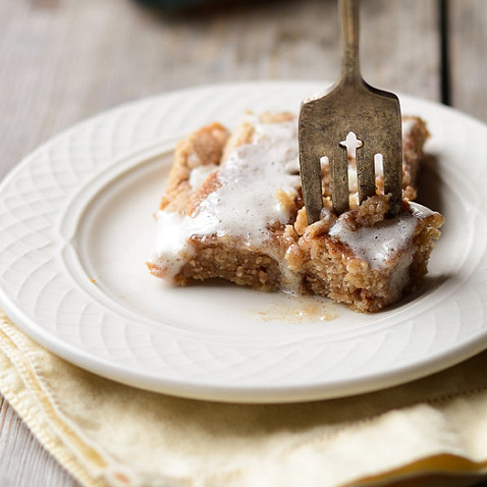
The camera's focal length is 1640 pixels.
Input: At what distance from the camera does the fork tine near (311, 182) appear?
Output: ~497mm
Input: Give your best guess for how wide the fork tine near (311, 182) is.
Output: ~6mm
